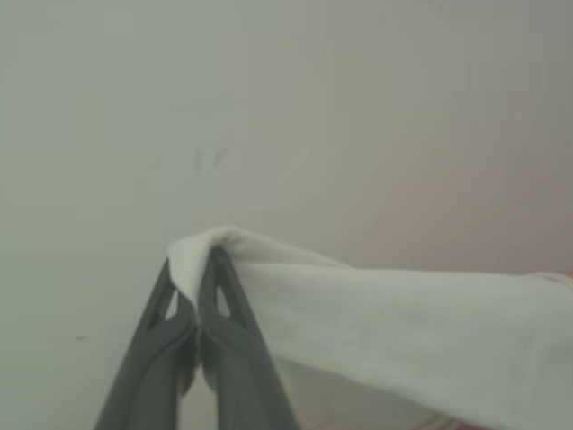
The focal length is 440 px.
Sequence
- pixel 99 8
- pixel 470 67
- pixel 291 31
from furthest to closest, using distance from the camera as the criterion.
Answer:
pixel 470 67 > pixel 291 31 > pixel 99 8

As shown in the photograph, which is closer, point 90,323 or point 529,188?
point 90,323

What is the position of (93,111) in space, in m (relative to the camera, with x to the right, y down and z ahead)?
(-0.110, -0.059, 0.239)

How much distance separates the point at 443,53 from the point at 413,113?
40 mm

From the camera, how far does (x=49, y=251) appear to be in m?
0.250

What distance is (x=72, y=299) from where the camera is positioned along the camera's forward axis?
0.261 metres

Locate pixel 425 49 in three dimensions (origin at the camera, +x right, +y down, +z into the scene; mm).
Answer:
(84, -102, 289)

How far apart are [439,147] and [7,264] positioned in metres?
0.285

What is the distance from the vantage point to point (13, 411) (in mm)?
269

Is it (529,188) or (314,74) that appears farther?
(529,188)

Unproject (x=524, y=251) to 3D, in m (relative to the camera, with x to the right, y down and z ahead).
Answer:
(0.175, 0.027, 0.352)

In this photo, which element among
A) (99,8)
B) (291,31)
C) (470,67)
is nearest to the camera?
(99,8)

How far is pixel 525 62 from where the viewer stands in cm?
31.3

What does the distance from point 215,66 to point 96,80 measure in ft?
0.223

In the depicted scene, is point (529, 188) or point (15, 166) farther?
point (529, 188)

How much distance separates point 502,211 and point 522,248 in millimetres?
37

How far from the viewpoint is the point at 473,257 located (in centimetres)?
34.0

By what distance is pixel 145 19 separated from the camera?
237mm

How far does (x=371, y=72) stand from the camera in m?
0.283

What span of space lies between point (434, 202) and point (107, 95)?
22.4 cm

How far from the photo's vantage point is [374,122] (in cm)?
29.1

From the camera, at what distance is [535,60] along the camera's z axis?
314mm

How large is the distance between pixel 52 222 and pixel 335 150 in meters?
0.180
